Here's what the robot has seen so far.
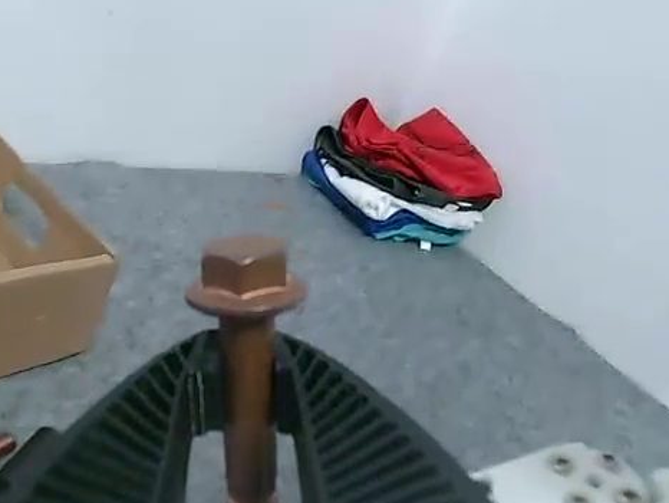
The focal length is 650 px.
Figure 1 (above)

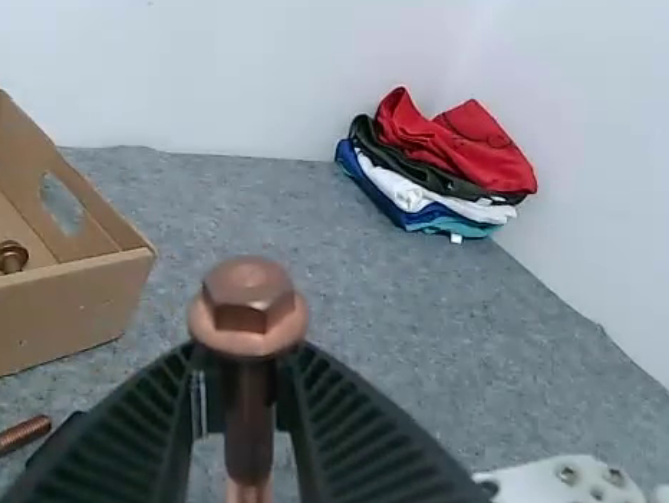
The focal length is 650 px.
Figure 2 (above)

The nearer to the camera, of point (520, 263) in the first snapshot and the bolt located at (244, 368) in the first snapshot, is the bolt located at (244, 368) in the first snapshot.
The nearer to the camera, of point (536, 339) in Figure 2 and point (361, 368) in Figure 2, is point (361, 368) in Figure 2.
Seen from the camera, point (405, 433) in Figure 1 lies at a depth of 9.4cm.
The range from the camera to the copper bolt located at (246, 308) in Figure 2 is 11.5cm.
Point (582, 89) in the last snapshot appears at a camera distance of 69.7cm.
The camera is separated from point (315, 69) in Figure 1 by 67.3cm.
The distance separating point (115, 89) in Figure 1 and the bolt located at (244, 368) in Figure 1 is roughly 48.2cm.
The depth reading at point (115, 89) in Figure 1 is 53.6cm.
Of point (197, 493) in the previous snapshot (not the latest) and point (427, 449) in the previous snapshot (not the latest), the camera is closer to point (427, 449) in the previous snapshot (not the latest).
